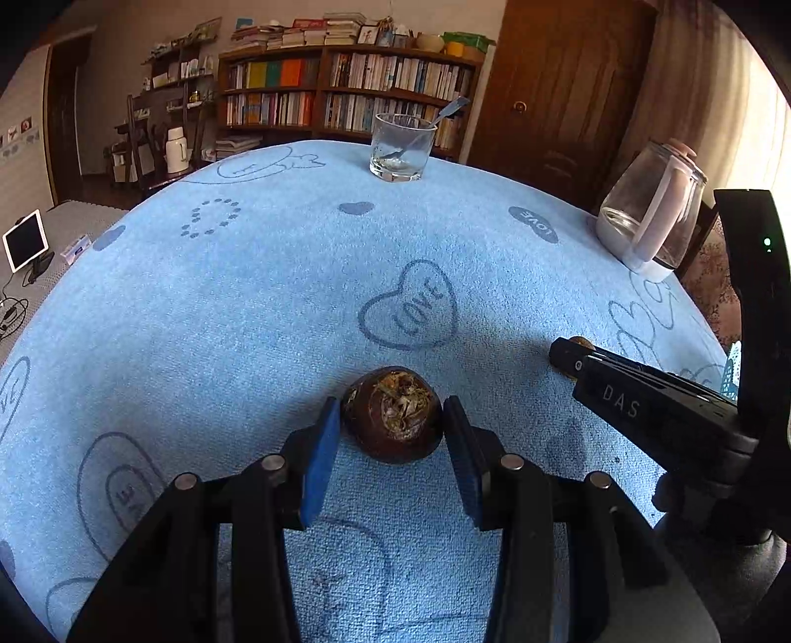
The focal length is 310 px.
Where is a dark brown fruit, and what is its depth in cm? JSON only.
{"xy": [391, 409], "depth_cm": 10.9}
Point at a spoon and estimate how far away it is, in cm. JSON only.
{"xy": [454, 106], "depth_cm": 25.4}
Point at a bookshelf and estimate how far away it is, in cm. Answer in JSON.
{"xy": [309, 92], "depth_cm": 132.1}
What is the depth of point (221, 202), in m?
0.231
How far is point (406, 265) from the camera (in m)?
0.212
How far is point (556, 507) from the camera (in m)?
0.063
